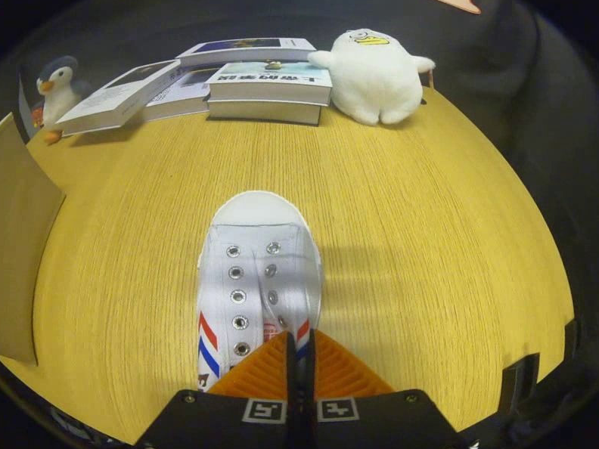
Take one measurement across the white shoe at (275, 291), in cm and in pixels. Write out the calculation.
Physical size ≈ 7.9 cm
Endpoints: (197, 291), (321, 291)
Size in pixels = 321 - 197 = 124 px
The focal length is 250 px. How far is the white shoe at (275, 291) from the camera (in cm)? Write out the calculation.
Distance from the camera = focal length * physical size / size in pixels = 250 * 7.9 / 124 = 15.9 cm
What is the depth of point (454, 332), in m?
0.184
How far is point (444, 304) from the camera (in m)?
0.198
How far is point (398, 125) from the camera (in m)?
0.341
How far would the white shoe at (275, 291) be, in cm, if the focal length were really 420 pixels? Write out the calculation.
Distance from the camera = focal length * physical size / size in pixels = 420 * 7.9 / 124 = 26.8 cm
